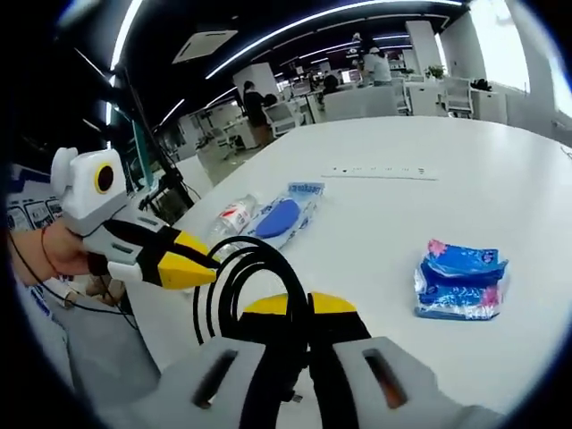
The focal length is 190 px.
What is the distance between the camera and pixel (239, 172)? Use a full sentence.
The estimated depth of pixel (239, 172) from the camera is 2.4 ft.
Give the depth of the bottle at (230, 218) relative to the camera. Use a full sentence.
Relative to the camera, the bottle at (230, 218) sits at a depth of 1.2 ft.
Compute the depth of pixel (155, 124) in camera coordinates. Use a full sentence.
The distance between the camera and pixel (155, 124) comes out to 12.9 ft.
